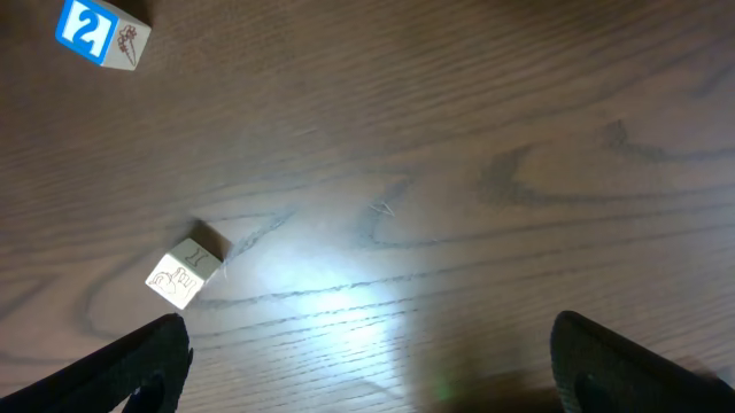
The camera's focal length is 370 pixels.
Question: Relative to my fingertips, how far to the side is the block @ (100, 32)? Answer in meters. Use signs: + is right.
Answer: -0.147

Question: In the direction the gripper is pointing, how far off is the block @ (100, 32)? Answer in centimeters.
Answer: 15.3

